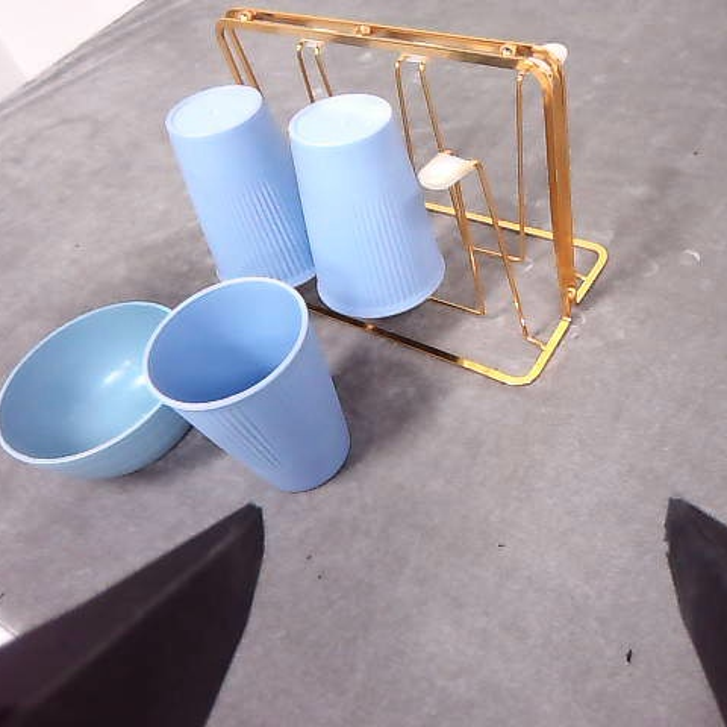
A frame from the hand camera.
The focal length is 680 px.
Q: Would it be wrong to say the cup is in the left half of the picture?
A: No.
Q: If the image were mistakenly rotated 180 degrees, which side of centre would the cup land on, right or left?
A: Right.
